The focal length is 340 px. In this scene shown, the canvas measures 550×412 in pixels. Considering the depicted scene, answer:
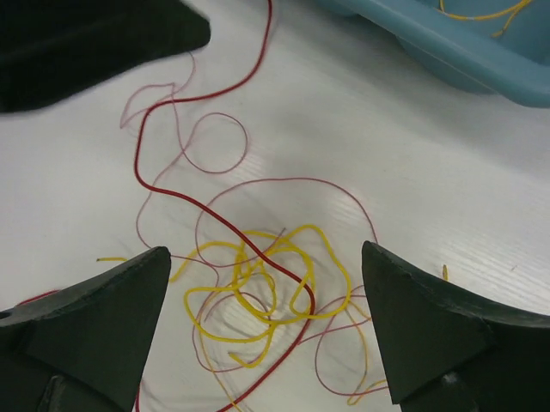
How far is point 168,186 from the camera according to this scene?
1.055ft

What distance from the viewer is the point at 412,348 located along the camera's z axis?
0.094 metres

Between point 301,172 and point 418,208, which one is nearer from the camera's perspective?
point 418,208

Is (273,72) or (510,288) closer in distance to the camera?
(510,288)

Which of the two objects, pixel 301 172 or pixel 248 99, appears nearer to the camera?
pixel 301 172

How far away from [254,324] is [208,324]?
0.140 feet

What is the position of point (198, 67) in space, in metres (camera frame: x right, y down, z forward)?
(-0.077, -0.138, 0.330)

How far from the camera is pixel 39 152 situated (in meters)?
0.372

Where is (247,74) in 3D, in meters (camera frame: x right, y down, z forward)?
(-0.027, -0.124, 0.313)

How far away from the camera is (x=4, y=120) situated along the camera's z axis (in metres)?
0.394

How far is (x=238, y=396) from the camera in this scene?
278mm

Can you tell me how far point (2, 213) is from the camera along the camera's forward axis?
0.376 metres

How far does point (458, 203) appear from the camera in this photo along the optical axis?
0.252 metres

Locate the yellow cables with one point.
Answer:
(266, 287)

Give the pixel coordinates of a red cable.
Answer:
[185,197]

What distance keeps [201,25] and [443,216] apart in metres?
0.210

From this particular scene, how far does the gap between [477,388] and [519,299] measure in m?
0.214

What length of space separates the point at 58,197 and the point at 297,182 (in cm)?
26.0

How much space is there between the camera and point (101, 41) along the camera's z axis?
122 millimetres
